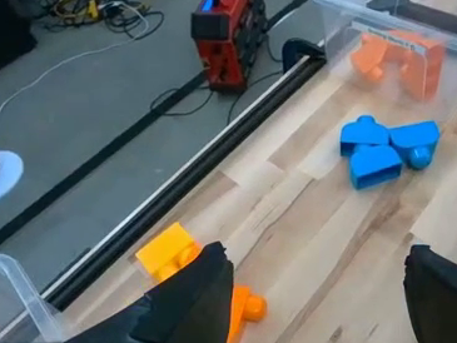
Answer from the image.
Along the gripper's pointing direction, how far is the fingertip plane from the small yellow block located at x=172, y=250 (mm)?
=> 335 mm
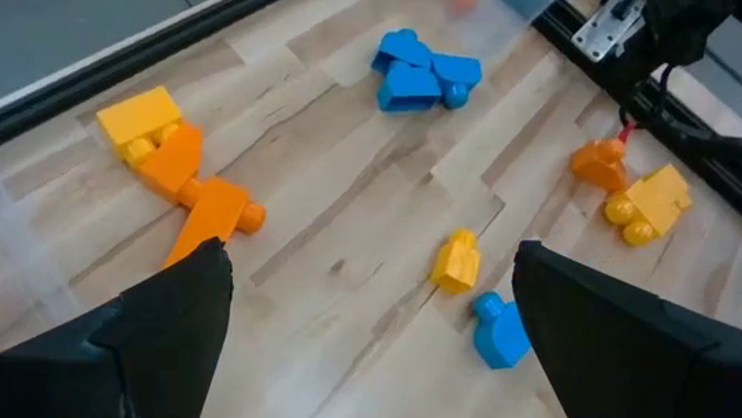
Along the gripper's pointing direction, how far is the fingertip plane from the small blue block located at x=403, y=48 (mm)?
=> 440 mm
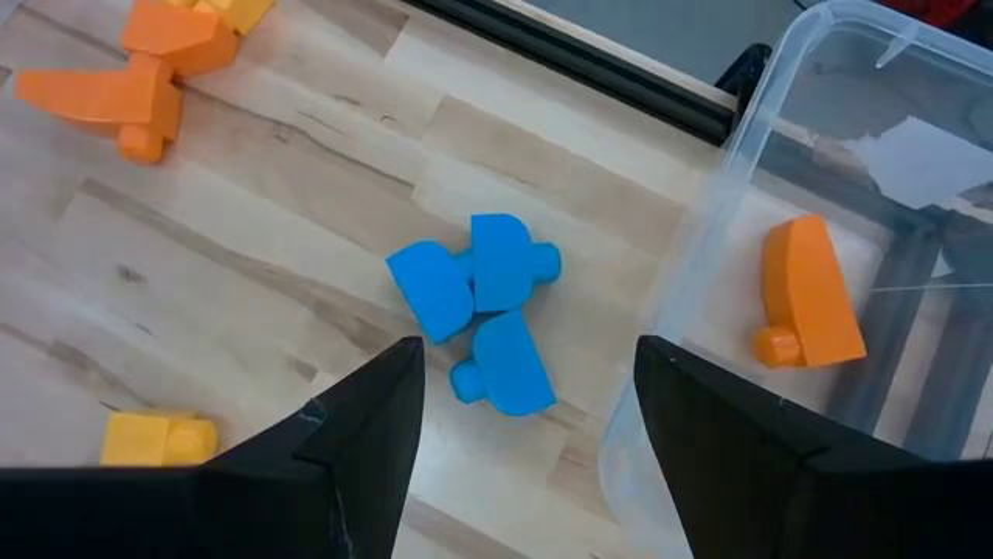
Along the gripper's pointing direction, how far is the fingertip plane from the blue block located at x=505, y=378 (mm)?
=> 177 mm
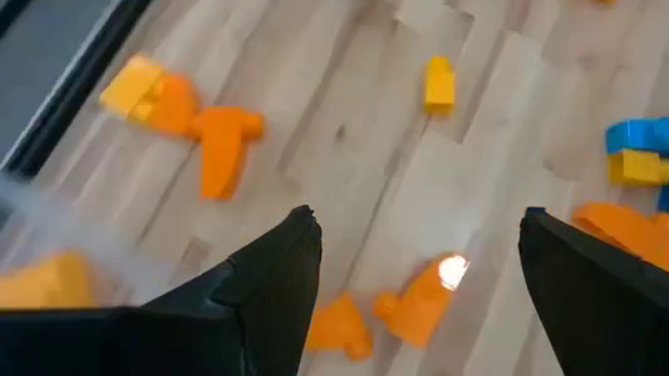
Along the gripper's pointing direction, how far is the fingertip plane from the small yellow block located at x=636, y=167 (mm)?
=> 289 mm
